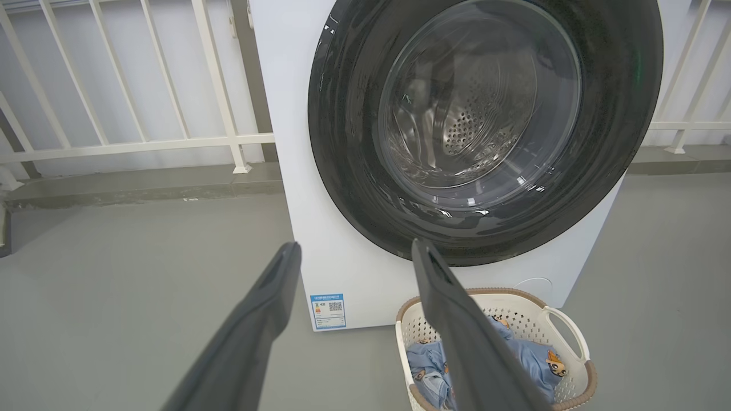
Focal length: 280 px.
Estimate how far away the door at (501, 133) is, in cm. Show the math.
Actual size ≈ 46.5 cm
Edges: (309, 133), (645, 133)
Apparent size = 645 − 309 = 336 px
Depth = focal length × actual size ÷ apparent size = 280 × 46.5 ÷ 336 = 38.8 cm
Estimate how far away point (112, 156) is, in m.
1.257
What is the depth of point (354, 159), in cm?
39.7
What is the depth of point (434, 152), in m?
0.469
